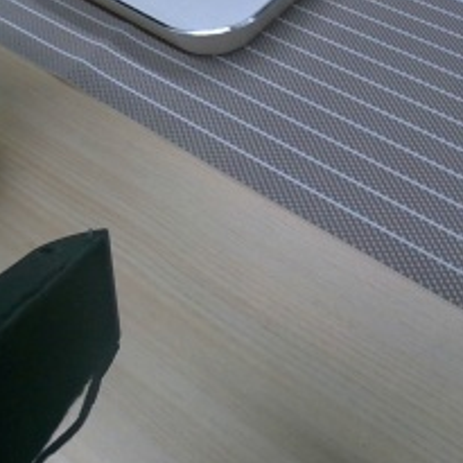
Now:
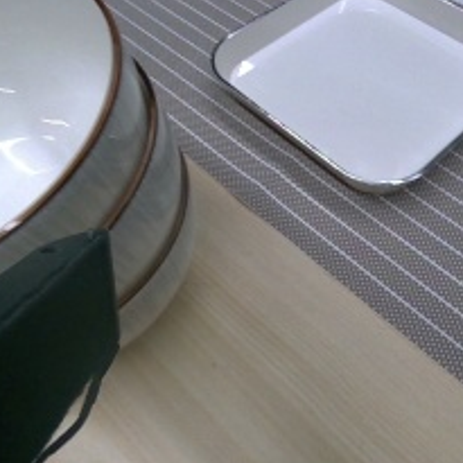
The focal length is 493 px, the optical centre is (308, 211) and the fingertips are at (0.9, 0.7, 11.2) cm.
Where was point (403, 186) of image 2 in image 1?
[241, 42]
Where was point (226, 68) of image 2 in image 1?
out of view
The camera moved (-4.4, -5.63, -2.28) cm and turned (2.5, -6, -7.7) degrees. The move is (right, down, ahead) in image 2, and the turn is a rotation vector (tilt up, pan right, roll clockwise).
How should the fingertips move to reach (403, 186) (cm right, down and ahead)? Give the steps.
Match in image 1: (241, 42)
Lens distortion: small
Corrected for the turn = (241, 42) rotated by (-2.5, 6, 7.7) degrees = (315, 63)
Parallax in y = 63 - 186 = -123 px
Pixels from centre = 63 - 211 = -148 px
Depth = (focal length × move down - pixels from centre × move ahead) / parallax = (493 × (-5.63) - (-148) × (-2.28)) / (-123) = (-2775.59 - 337.44) / (-123) = -3113.03 / (-123) = 25.3 cm
Right of the camera = (x - centre x) × depth / focal length = (403 - 308) × 25.3 / 493 = 4.9 cm
Down from the camera = (y - centre y) × depth / focal length = (186 - 211) × 25.3 / 493 = -1.3 cm
Offset = (right, down, depth) - fingertips = (4.9, -1.3, 25.3) - (0.9, 0.7, 11.2) = (4.0, -2.0, 14.1) cm
Between the fingers? no
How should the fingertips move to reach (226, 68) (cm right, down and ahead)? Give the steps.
Match in image 1: out of view, so can't triangulate
Depth by eye ≈ 30.2 cm
Right of the camera = (x - centre x) × depth / focal length = (226 - 308) × 30.2 / 493 = -5.0 cm
Down from the camera = (y - centre y) × depth / focal length = (68 - 211) × 30.2 / 493 = -8.8 cm
Offset = (right, down, depth) - fingertips = (-5.0, -8.8, 30.2) - (0.9, 0.7, 11.2) = (-5.9, -9.5, 19.0) cm
Between the fingers? no
